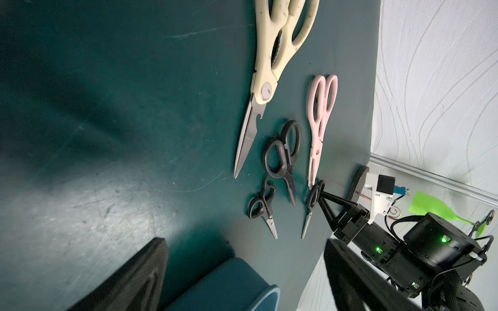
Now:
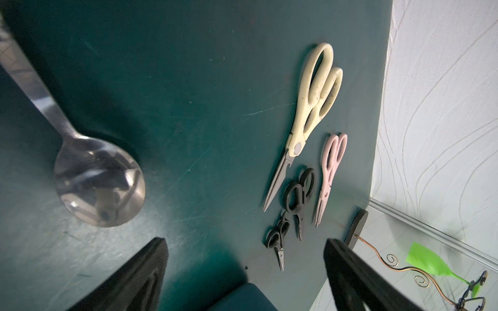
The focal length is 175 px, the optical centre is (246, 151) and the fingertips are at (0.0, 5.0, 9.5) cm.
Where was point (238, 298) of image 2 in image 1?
[226, 274]
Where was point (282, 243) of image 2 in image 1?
[269, 211]
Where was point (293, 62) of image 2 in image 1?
out of view
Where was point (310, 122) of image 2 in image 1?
[280, 53]
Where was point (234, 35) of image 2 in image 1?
out of view
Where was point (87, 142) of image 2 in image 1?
out of view
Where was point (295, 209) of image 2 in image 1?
[279, 171]
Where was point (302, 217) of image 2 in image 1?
[291, 179]
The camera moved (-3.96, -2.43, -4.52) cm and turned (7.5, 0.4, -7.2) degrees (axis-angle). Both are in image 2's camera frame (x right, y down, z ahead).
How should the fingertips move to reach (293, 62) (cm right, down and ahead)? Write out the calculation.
In image 1: out of view, so can't triangulate
Estimated depth ≈ 17.2 cm
Right of the camera ≈ 4.6 cm
Down from the camera ≈ -8.3 cm
From the fingertips = (right, down, depth) − fingertips = (4.6, -8.3, 17.2) − (0.0, 5.0, 9.5) = (4.6, -13.3, 7.7) cm
Between the fingers? no
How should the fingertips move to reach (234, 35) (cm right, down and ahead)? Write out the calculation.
In image 1: out of view, so can't triangulate
Estimated depth ≈ 12.4 cm
Right of the camera ≈ -0.8 cm
Down from the camera ≈ -7.7 cm
From the fingertips = (right, down, depth) − fingertips = (-0.8, -7.7, 12.4) − (0.0, 5.0, 9.5) = (-0.8, -12.7, 2.9) cm
Between the fingers? no
